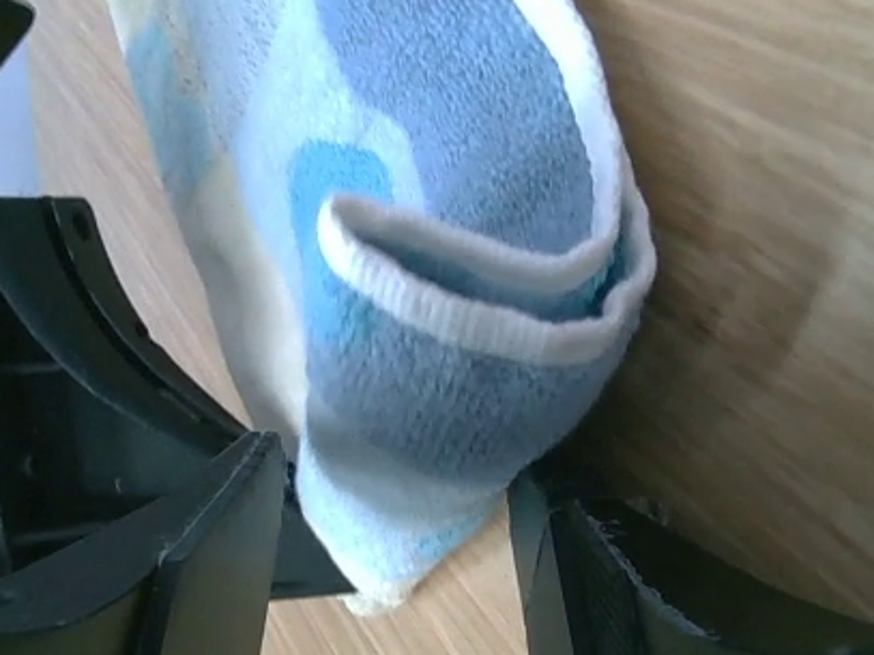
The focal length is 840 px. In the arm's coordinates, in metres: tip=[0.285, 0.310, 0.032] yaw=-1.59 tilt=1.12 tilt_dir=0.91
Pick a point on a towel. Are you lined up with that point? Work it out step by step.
Towel: pixel (370, 89)
Going straight down, the gripper lands at: (500, 433)
Gap right in the image ≈ -0.025 m
Gap up in the image ≈ 0.063 m
Image right, in the arm's axes = (cos(yaw), sin(yaw)) = (cos(-1.59), sin(-1.59)) = (-0.019, -1.000)
Image up, in the arm's axes = (-sin(yaw), cos(yaw)) = (1.000, -0.019)
Move = gap right × image right + gap up × image up = -0.025 × (-0.019, -1.000) + 0.063 × (1.000, -0.019) = (0.063, 0.024) m
Goal = tip + move = (0.285, 0.310) + (0.063, 0.024) = (0.348, 0.334) m
Distance to move = √(0.063² + 0.024²) = 0.067 m
Lined up (within 0.02 m)? 0.067 ≥ 0.02, so no
